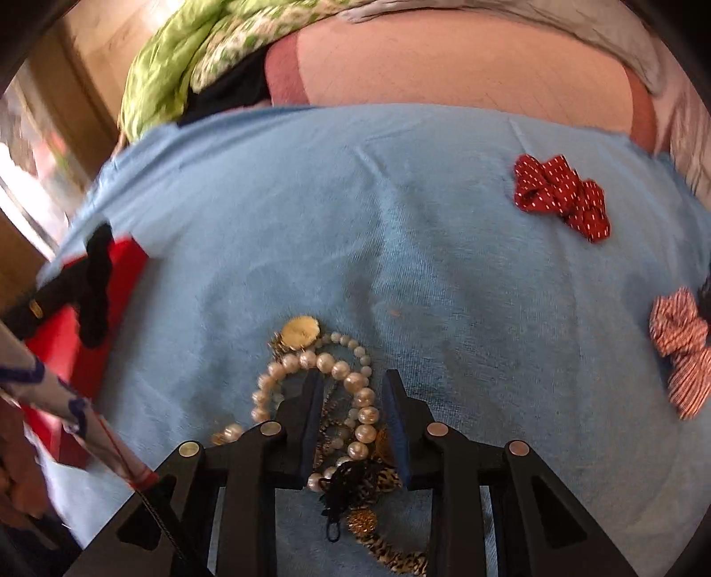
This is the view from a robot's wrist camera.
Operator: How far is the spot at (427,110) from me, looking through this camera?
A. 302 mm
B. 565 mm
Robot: A
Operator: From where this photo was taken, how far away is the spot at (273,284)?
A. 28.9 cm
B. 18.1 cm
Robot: B
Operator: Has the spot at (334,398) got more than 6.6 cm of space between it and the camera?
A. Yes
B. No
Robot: A
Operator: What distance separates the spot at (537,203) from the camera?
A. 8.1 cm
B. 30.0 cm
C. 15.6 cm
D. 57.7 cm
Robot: C
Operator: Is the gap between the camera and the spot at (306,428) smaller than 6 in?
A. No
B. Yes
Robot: B
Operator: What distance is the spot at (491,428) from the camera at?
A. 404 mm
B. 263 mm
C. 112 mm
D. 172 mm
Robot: C
